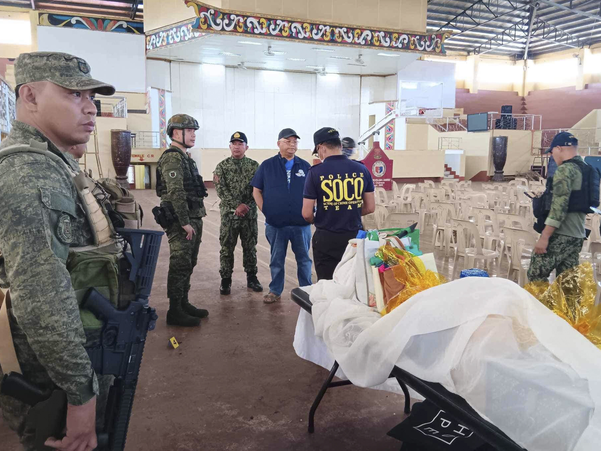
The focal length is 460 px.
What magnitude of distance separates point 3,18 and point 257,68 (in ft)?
35.4

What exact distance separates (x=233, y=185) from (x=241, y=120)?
17427 mm

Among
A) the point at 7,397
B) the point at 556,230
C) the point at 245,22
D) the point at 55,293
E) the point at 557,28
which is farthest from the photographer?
the point at 557,28

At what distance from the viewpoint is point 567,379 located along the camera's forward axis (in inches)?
51.8

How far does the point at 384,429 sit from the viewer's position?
2.49 metres

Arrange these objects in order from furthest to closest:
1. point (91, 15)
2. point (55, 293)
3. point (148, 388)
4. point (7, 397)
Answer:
point (91, 15) > point (148, 388) > point (7, 397) > point (55, 293)

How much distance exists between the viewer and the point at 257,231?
15.8 feet

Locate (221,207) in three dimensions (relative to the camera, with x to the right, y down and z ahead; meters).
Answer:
(-0.84, -0.19, 4.87)

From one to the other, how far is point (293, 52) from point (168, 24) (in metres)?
4.85

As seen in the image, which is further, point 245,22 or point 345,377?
point 245,22

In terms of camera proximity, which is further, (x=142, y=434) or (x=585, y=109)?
(x=585, y=109)

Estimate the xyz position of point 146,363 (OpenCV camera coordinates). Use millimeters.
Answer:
(-1074, 959, 3199)

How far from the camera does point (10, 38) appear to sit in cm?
1941

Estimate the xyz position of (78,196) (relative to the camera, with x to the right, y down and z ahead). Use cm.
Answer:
(-61, -8, 125)

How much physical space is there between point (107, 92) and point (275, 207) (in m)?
2.85

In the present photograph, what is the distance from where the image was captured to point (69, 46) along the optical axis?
18.1m

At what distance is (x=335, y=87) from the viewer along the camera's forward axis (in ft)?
75.3

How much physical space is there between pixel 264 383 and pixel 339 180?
1529mm

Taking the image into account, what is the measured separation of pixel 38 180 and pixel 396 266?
140 cm

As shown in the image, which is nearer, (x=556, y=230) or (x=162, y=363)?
(x=162, y=363)

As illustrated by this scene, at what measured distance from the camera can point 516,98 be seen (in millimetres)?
30226

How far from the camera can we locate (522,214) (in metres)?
8.15

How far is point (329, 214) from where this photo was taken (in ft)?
11.5
